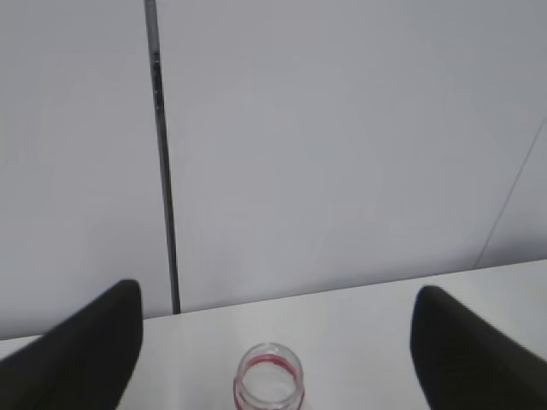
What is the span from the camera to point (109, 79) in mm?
334

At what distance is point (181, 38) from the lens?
334 millimetres

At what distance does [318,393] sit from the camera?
0.42m

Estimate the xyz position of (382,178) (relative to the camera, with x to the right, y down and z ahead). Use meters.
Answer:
(0.118, -0.016, 0.465)

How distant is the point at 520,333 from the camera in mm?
499

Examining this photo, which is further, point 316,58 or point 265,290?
point 265,290

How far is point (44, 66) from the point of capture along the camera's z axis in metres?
0.32

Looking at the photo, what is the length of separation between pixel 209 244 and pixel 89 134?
0.17 m

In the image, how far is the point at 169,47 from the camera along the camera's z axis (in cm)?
33.5

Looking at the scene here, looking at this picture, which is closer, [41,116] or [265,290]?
[41,116]

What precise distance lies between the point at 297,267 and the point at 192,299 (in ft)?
0.43

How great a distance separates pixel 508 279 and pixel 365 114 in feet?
1.12

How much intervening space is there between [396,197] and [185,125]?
0.26 meters

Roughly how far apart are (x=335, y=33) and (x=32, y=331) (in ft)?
1.48

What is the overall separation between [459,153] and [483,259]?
210 mm

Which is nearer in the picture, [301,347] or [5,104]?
[5,104]

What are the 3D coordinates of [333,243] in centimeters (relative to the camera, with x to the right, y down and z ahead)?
(6.9, 6.0, 50.2)

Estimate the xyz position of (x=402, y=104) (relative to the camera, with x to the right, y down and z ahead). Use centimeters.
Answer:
(12.4, -8.7, 41.4)

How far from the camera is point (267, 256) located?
0.49 meters

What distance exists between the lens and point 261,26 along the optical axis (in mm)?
338

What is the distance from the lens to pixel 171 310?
0.50m
